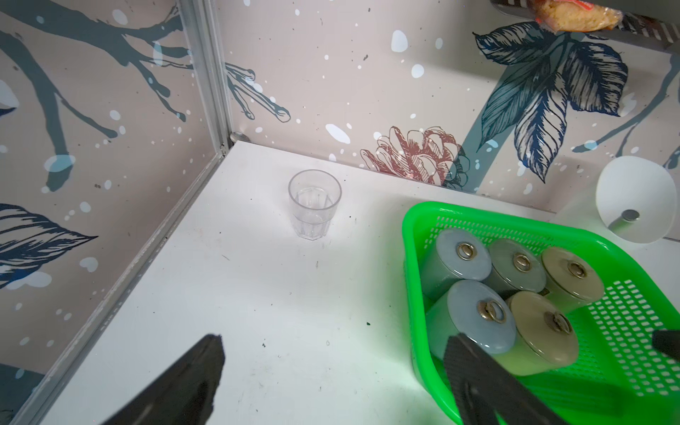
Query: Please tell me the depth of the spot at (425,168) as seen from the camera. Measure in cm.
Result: 56.1 cm
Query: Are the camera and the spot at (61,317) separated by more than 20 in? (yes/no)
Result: no
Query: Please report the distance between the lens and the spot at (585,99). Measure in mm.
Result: 440 mm
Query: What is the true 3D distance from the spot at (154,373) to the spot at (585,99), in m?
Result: 0.784 m
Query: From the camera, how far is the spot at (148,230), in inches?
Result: 16.1 in
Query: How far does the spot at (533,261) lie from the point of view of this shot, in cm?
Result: 33.4 cm
